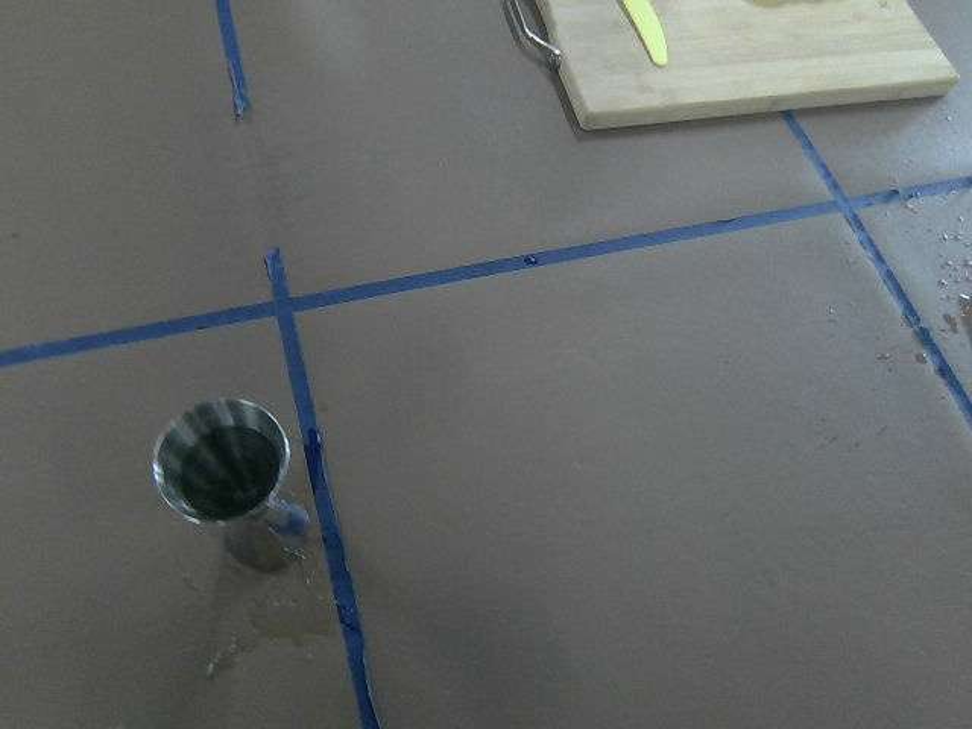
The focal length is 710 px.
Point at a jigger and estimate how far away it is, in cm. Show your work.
Location: (220, 456)
Endpoints: (206, 523), (280, 427)
Span in the image = sqrt((280 - 206)^2 + (523 - 427)^2) = 121 px
True span ≈ 4.4 cm
Distance = focal length * true span / span in the image = 710 * 4.4 / 121 = 25.8 cm
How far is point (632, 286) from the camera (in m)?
0.46
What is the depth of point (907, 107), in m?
0.57
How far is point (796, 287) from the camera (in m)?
0.48
